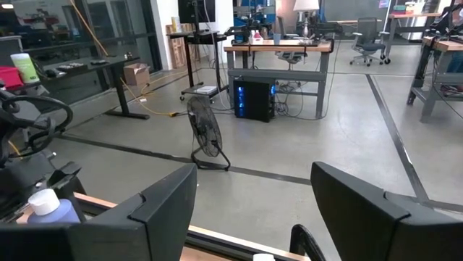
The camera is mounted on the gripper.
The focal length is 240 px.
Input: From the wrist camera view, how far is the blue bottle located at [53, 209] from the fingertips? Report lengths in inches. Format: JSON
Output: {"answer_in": 13.8}
